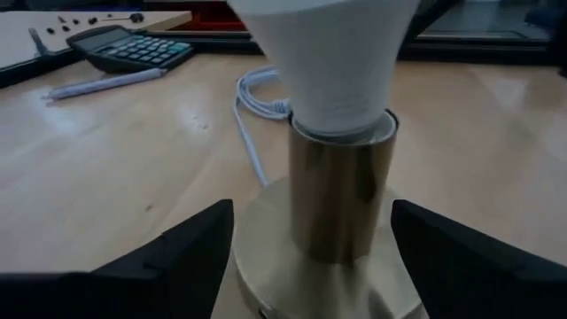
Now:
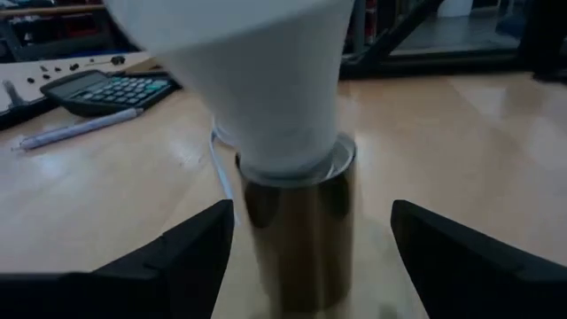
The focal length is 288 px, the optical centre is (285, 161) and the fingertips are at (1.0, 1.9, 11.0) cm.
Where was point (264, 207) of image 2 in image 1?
[311, 157]
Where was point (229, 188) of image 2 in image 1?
[256, 154]
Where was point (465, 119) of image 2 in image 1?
[484, 108]
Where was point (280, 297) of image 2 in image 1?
[306, 253]
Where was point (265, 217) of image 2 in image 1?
[309, 165]
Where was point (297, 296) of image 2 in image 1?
[320, 253]
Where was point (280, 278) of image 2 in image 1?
[311, 233]
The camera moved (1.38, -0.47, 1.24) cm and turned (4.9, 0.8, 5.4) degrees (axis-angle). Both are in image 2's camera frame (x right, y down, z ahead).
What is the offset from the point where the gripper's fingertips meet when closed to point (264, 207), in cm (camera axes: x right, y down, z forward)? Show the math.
Same point in image 1: (311, 157)
Lens distortion: small
Corrected for the turn = (311, 157) rotated by (-4.9, -0.8, -5.4) degrees = (308, 179)
Shift in x = 308 - 264 = 44 px
Pixels from centre = 308 - 285 = 23 px
Depth = (focal length * move right - pixels from centre * move ahead) / shift = (288 * 1.38 - 23 * 1.24) / 44 = (397.44 - 28.52) / 44 = 368.92 / 44 = 8.4 cm
Right of the camera = (x - centre x) * depth / focal length = (264 - 285) * 8.4 / 288 = -0.6 cm
Down from the camera = (y - centre y) * depth / focal length = (207 - 161) * 8.4 / 288 = 1.3 cm
Offset = (right, down, depth) - fingertips = (-0.6, 1.3, 8.4) - (1.0, 1.9, 11.0) = (-1.6, -0.6, -2.6) cm
Between the fingers? maybe
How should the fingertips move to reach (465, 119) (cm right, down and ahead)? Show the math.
Same point in image 1: (484, 108)
Lens distortion: small
Corrected for the turn = (484, 108) rotated by (-4.9, -0.8, -5.4) degrees = (471, 116)
Shift in x = 471 - 465 = 6 px, too small to triangulate
Depth by eye: about 28.1 cm
Right of the camera: about 17.8 cm
Down from the camera: about -4.2 cm
Offset = (right, down, depth) - fingertips = (17.8, -4.2, 28.1) - (1.0, 1.9, 11.0) = (16.8, -6.1, 17.1) cm
Between the fingers? no
